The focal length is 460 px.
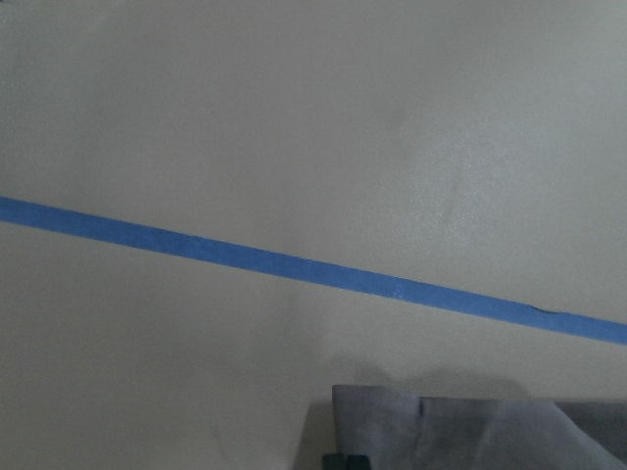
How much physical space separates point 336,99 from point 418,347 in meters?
0.126

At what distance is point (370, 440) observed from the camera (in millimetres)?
180

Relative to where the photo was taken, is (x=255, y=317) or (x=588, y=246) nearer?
(x=255, y=317)

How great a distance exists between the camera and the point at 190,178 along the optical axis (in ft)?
0.670

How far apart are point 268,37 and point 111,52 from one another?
0.077 meters

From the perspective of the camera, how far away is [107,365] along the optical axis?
0.575ft

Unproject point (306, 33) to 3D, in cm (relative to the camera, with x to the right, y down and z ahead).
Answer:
(-0.4, -10.7, 23.9)

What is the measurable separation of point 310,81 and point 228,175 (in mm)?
67

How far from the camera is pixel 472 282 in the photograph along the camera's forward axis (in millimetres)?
212

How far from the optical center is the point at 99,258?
187 millimetres

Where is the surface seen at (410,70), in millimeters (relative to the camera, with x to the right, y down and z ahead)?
(52, -90, 244)

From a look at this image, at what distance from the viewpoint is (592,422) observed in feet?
0.667

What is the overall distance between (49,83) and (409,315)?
0.193m

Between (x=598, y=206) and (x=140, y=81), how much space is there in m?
0.238

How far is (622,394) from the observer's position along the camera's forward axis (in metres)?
0.208

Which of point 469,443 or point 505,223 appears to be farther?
point 505,223

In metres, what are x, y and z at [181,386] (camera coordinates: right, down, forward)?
(-0.051, 0.058, 0.177)

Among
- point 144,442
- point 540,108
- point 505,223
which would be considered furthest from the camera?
point 540,108

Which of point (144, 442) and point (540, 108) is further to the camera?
point (540, 108)

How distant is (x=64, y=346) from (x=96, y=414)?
0.095 ft

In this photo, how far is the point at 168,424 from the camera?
0.173m

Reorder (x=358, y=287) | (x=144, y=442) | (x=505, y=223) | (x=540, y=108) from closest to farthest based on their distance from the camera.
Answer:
1. (x=144, y=442)
2. (x=358, y=287)
3. (x=505, y=223)
4. (x=540, y=108)

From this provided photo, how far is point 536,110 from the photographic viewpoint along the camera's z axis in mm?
250
